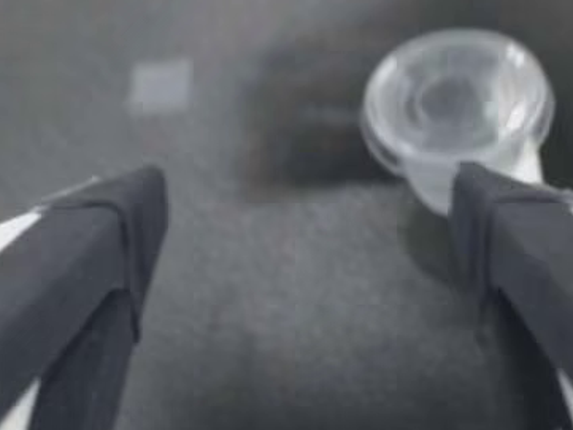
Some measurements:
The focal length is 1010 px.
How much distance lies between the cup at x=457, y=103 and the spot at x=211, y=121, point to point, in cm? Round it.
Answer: approximately 9 cm
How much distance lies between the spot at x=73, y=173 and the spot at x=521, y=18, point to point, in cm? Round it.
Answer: approximately 14 cm
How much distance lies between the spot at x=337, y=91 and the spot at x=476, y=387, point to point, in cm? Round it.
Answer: approximately 11 cm
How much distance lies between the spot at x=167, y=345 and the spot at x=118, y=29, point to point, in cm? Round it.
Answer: approximately 13 cm
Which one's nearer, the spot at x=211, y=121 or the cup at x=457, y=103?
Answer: the cup at x=457, y=103
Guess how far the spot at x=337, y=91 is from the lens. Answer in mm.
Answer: approximately 300 mm
